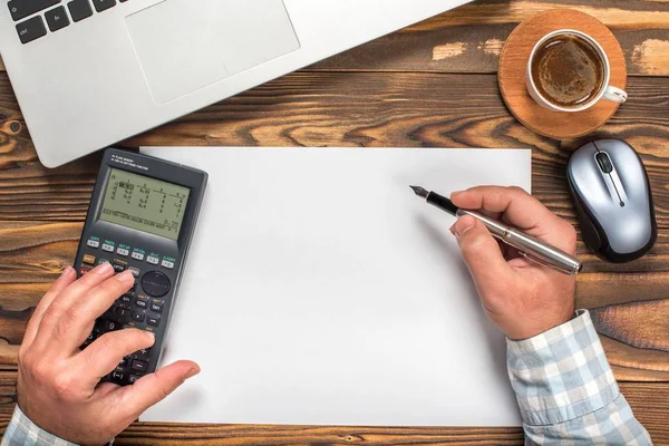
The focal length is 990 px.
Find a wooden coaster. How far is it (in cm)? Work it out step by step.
Pixel: (520, 66)
Edge pixels: (555, 9), (555, 138)
Apparent size = 138 - 9 = 129 px
Actual size ≈ 9.8 cm
Depth = focal length · actual size / apparent size = 990 · 9.8 / 129 = 75.2 cm
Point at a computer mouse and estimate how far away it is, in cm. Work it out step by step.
Pixel: (612, 200)
Edge pixels: (595, 141), (630, 260)
Apparent size = √((630 - 595)² + (260 - 141)²) = 124 px
Actual size ≈ 9.2 cm
Depth = focal length · actual size / apparent size = 990 · 9.2 / 124 = 73.5 cm
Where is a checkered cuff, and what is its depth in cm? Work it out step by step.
Pixel: (561, 372)
Edge pixels: (519, 401), (601, 346)
Apparent size = √((601 - 519)² + (401 - 346)²) = 99 px
Actual size ≈ 7.3 cm
Depth = focal length · actual size / apparent size = 990 · 7.3 / 99 = 73.0 cm
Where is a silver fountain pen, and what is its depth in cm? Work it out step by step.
Pixel: (510, 235)
Edge pixels: (409, 186), (579, 271)
Apparent size = √((579 - 409)² + (271 - 186)²) = 190 px
Actual size ≈ 13.4 cm
Depth = focal length · actual size / apparent size = 990 · 13.4 / 190 = 69.8 cm
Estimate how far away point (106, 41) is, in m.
0.71
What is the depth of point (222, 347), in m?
0.76
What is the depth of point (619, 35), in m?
0.76
